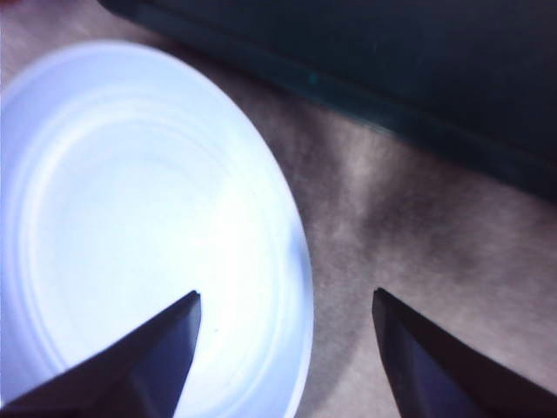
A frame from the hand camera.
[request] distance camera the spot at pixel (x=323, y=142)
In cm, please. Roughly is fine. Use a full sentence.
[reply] The distance between the lens and the spot at pixel (x=323, y=142) is 15 cm.
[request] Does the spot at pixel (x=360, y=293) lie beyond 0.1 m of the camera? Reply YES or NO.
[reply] YES
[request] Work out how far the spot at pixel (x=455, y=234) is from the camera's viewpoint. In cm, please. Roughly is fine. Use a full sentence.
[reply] Seen from the camera, the spot at pixel (x=455, y=234) lies at a depth of 14 cm.
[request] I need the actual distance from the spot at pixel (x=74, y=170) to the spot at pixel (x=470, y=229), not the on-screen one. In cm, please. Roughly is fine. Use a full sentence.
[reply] Going straight from the spot at pixel (x=74, y=170) to the spot at pixel (x=470, y=229) covers 19 cm.
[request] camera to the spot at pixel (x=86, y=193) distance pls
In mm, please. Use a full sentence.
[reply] From where the picture was taken, the spot at pixel (x=86, y=193) is about 200 mm away.
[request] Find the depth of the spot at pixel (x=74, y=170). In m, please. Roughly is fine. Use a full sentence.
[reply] In camera coordinates, the spot at pixel (x=74, y=170) has a depth of 0.20 m.
